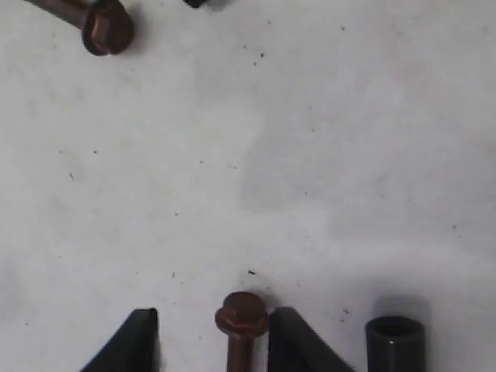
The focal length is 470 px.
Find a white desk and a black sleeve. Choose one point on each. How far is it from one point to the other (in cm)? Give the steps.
White desk: pixel (331, 144), depth ≈ 15.8 cm
Black sleeve: pixel (397, 360), depth ≈ 14.7 cm
Difference in the image plane ≈ 7.1 cm
Depth difference = 15.8 - 14.7 = 1.1 cm
Distance = sqrt(difference in the image plane^2 + depth difference^2) = sqrt(7.1^2 + 1.1^2) = 7.2 cm
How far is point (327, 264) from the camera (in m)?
0.167
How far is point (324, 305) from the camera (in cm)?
17.0
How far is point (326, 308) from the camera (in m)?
0.170
